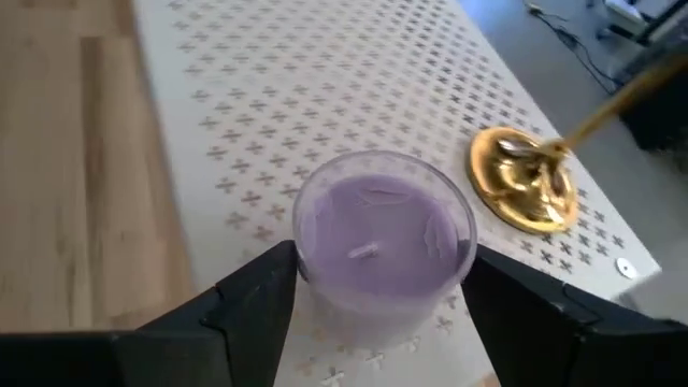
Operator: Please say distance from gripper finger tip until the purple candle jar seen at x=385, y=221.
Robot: My estimate: 12 millimeters.
